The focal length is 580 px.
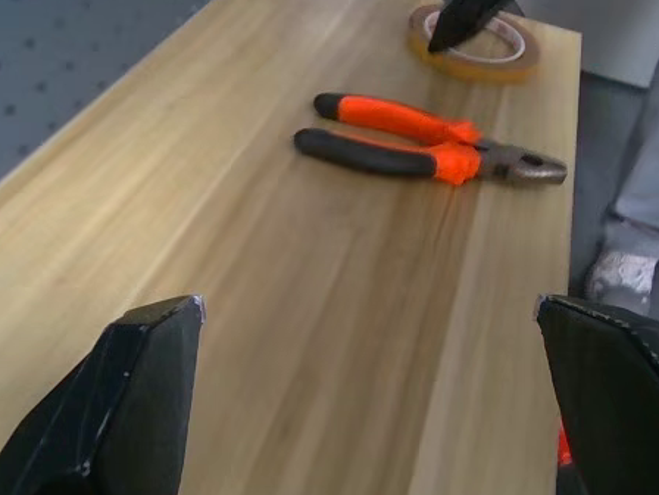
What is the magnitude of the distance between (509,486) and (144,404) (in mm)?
198

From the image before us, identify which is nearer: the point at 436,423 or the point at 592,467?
the point at 592,467

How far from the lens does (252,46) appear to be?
0.439 metres

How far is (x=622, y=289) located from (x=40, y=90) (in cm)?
117.6

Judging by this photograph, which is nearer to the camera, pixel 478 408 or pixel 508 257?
pixel 478 408

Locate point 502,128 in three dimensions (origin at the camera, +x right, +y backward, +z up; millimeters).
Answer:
(121, -410, 83)

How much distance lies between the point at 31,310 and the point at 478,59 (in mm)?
365

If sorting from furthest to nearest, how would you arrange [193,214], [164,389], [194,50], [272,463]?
[194,50] > [193,214] > [272,463] > [164,389]

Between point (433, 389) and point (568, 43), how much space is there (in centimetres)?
39.7

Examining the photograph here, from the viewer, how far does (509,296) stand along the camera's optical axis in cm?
29.9

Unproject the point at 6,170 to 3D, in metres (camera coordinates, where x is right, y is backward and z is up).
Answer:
(-0.173, -0.308, 0.041)

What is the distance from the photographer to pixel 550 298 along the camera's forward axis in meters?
0.106

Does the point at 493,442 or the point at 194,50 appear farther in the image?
the point at 194,50

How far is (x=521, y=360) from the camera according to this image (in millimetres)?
271

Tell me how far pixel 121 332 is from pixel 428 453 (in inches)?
7.33

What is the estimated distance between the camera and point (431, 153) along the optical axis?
13.72 inches

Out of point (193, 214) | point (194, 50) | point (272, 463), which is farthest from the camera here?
point (194, 50)

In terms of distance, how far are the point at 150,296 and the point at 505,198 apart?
0.705ft

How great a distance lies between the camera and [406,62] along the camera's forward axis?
455 mm

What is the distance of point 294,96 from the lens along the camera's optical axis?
0.402 meters

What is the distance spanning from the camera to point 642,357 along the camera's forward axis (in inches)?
2.90

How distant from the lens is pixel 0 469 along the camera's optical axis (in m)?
0.060

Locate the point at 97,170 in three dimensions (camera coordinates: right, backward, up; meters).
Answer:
(-0.130, -0.324, 0.043)
